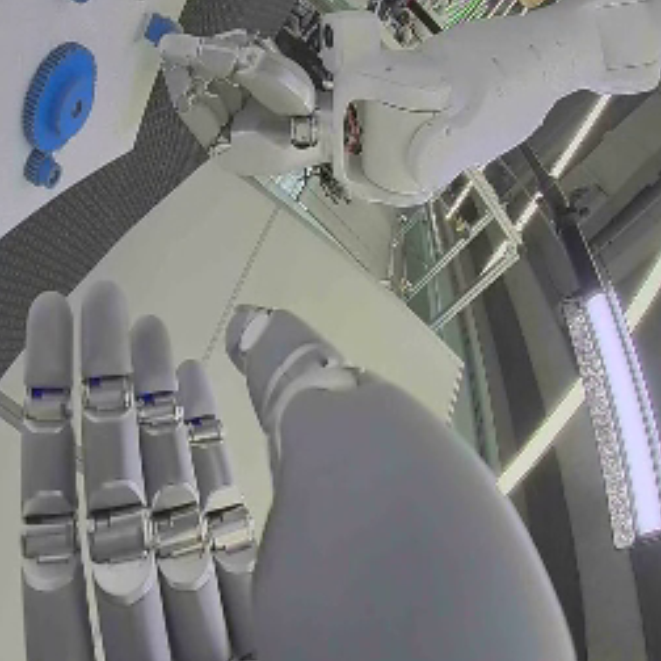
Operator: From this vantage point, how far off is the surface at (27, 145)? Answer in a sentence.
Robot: The depth of the surface at (27, 145) is 17 cm.
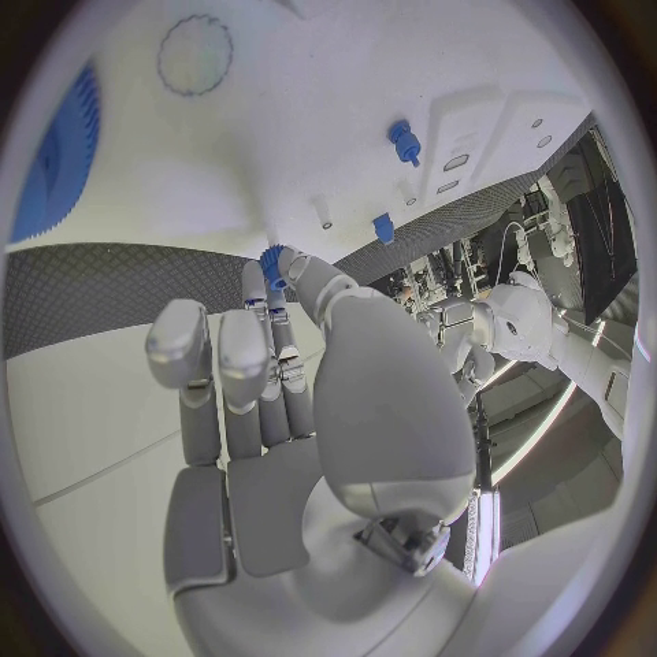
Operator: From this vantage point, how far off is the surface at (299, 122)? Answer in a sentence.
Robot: The depth of the surface at (299, 122) is 6 cm.
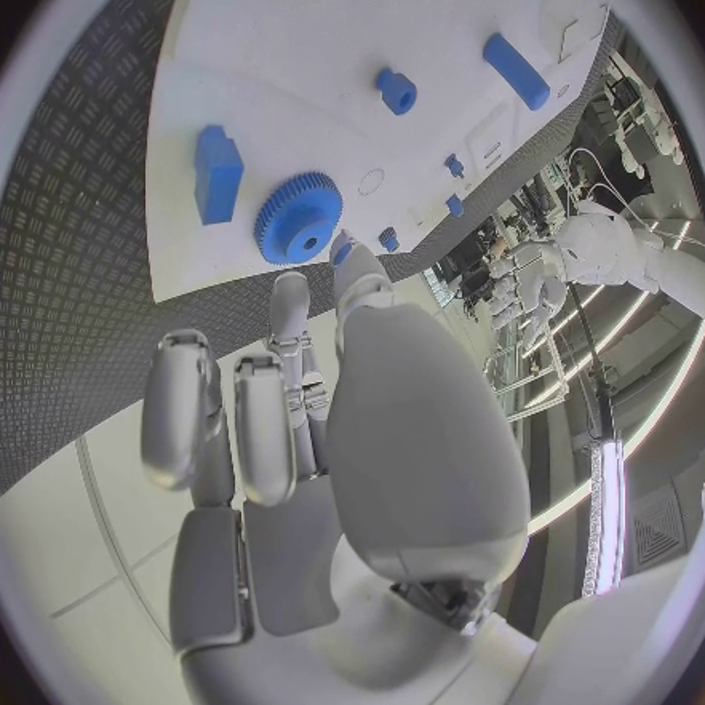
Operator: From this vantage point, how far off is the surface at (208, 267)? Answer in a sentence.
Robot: The depth of the surface at (208, 267) is 11 cm.
